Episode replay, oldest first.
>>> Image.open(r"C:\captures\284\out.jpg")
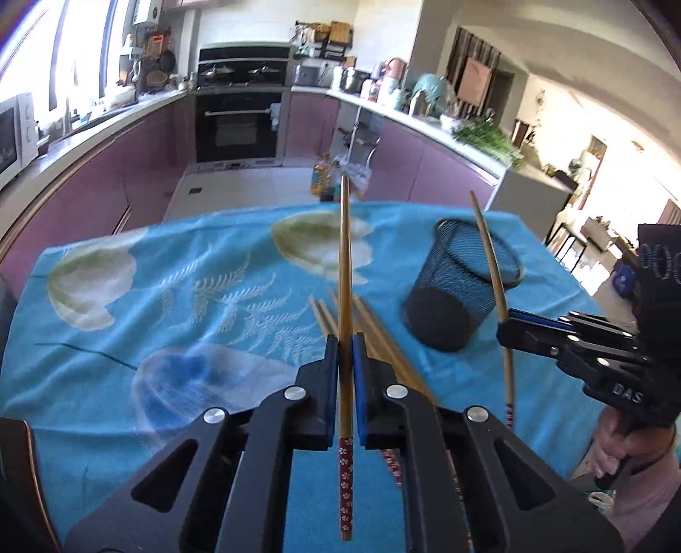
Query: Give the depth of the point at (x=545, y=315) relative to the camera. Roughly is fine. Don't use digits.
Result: Thirty centimetres
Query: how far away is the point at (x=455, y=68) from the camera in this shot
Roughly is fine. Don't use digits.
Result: Two hundred fifty-four centimetres
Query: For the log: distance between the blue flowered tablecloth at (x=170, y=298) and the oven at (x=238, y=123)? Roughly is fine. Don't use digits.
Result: Two hundred twenty-seven centimetres
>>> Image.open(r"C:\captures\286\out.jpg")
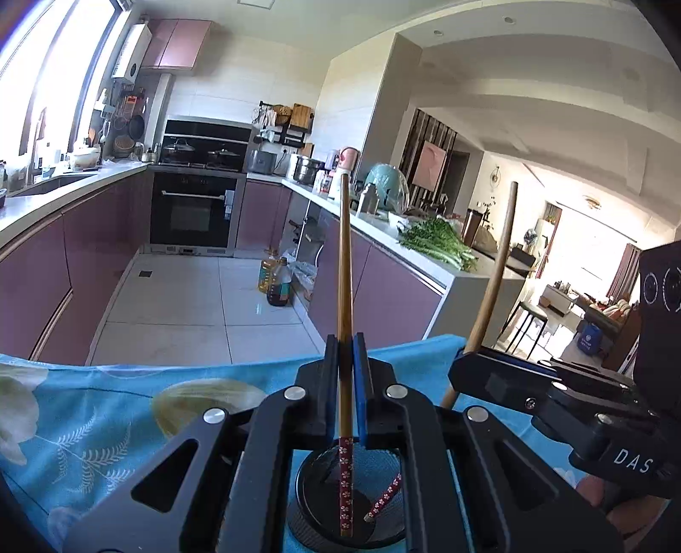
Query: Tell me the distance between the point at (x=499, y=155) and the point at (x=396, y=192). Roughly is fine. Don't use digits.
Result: Three hundred seventy-nine centimetres
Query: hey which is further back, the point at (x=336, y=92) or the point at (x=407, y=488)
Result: The point at (x=336, y=92)
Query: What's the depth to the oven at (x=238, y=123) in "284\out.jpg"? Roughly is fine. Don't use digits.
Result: One hundred eighty-nine centimetres
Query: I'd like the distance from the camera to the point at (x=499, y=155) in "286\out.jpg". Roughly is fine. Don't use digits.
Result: Three hundred eighty-nine centimetres
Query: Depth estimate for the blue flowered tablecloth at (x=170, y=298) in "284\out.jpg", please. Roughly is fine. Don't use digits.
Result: Twenty-one centimetres
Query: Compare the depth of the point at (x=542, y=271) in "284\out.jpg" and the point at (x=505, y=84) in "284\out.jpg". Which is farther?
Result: The point at (x=505, y=84) in "284\out.jpg"
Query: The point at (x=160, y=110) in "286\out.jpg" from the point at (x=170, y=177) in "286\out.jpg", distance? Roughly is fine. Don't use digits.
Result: Eighty-eight centimetres
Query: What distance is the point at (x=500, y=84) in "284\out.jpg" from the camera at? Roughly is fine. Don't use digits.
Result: Two hundred eighty-two centimetres
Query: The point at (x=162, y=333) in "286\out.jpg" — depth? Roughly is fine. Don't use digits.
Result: One hundred twenty-two centimetres
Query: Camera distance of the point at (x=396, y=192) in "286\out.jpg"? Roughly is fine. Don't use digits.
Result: One hundred sixty-four centimetres
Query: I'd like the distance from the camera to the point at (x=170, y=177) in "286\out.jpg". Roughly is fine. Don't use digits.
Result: One hundred seventy-three centimetres
